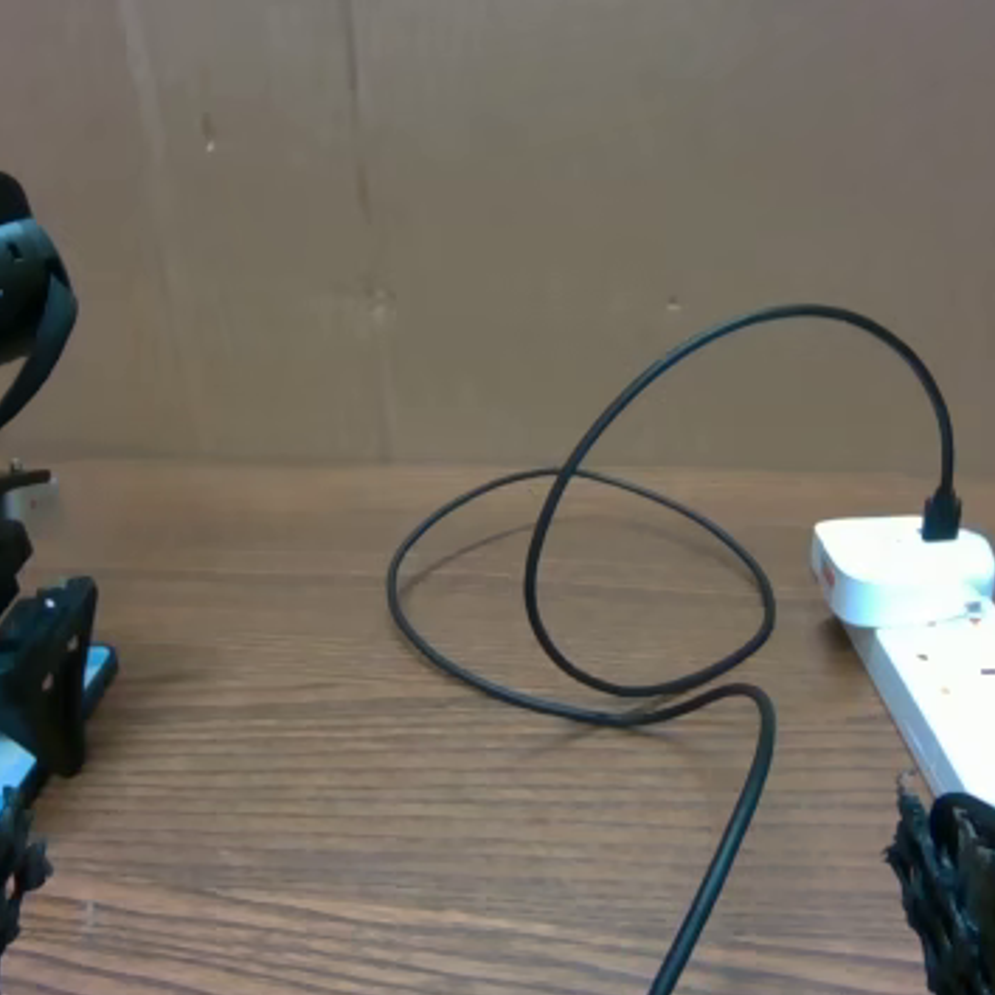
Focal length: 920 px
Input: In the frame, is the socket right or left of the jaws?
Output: right
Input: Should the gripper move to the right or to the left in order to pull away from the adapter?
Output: left
